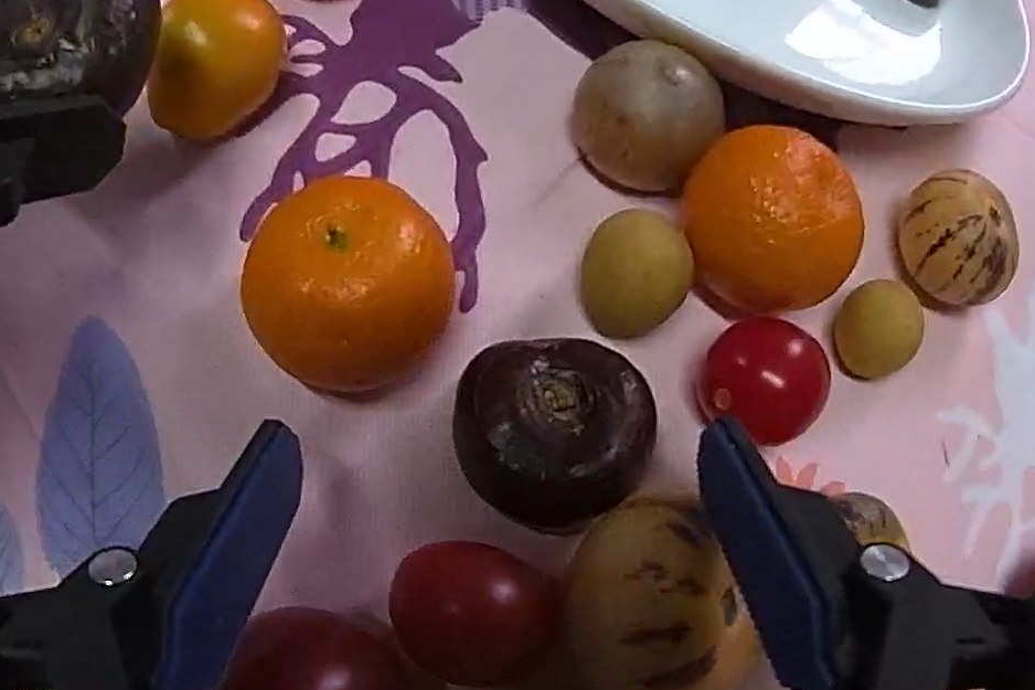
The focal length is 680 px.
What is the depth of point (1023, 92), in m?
0.236
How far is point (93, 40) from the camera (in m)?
0.101
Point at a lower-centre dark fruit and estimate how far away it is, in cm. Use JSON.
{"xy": [556, 430], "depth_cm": 13.0}
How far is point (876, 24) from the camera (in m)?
0.228
